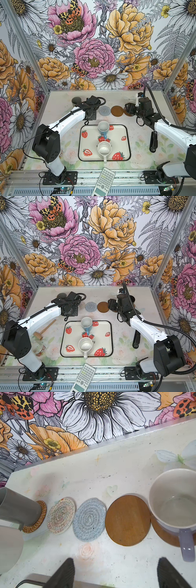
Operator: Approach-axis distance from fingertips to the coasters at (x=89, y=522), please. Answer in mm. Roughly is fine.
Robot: Roughly 211 millimetres.
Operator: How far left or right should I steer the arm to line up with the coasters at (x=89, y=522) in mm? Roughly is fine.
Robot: Left: 66 millimetres.
